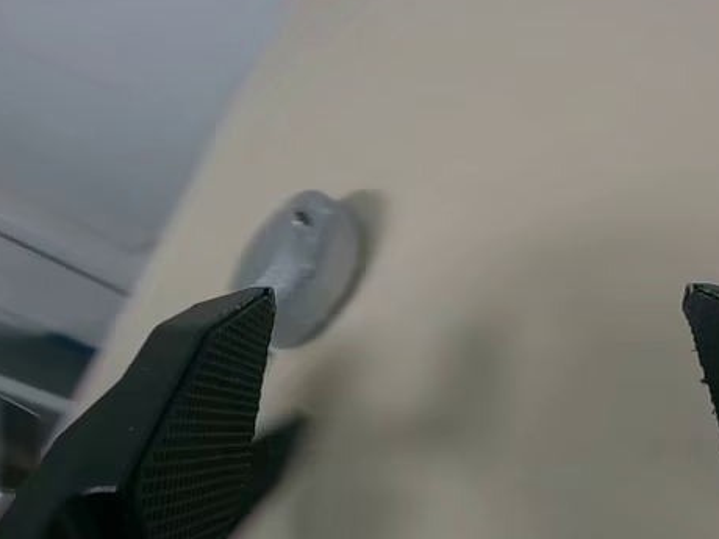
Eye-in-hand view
The lid @ (302, 263) further away than point (264, 353)?
yes
Check whether point (688, 299) lies at a greater depth than point (314, 296).
no
Looking at this photo, what's the depth of point (194, 442) in millimetres?
71 mm
How far from the lid @ (302, 263) is point (194, 442) in millimetres?
269 mm
From the camera, how far is point (97, 441) in millimetres?
63 mm
what is distance of point (239, 422) to the camera
Report lengths in millimetres.
87 mm
